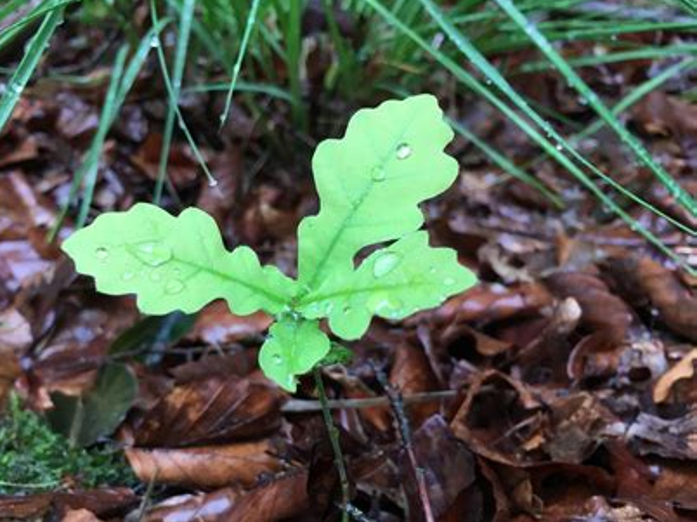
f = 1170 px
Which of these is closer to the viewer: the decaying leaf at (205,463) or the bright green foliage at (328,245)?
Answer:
The bright green foliage.
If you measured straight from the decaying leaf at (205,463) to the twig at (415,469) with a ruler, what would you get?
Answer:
7.0 cm.
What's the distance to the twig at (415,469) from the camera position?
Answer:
34.9 cm.
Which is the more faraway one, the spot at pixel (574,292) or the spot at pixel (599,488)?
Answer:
The spot at pixel (574,292).
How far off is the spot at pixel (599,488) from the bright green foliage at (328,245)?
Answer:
12.8 cm.
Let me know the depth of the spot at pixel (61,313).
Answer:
44.5 cm.
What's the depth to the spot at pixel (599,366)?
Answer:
40.9 cm.
